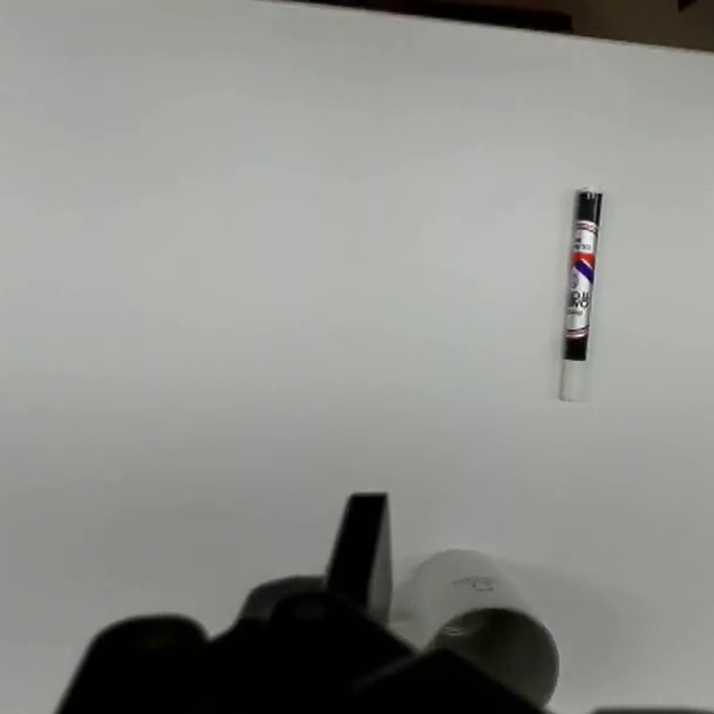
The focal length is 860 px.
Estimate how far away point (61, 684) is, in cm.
59.5
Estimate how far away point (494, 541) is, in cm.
63.0
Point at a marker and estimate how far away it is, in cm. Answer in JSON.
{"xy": [586, 201], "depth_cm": 59.6}
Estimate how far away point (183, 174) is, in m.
0.552
